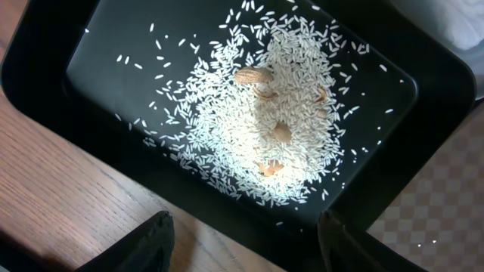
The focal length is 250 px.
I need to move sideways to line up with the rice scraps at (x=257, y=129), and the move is 1.2 centimeters right.
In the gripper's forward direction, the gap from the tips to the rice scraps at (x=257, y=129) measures 10.9 centimeters.
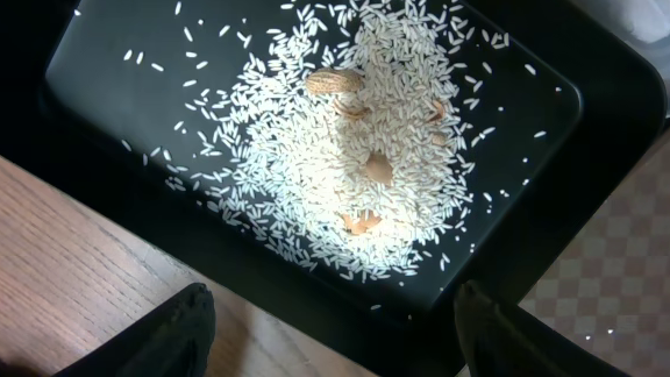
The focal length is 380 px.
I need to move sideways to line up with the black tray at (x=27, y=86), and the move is 15.6 centimeters left.
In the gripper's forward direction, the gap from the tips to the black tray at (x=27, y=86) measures 12.0 centimeters.
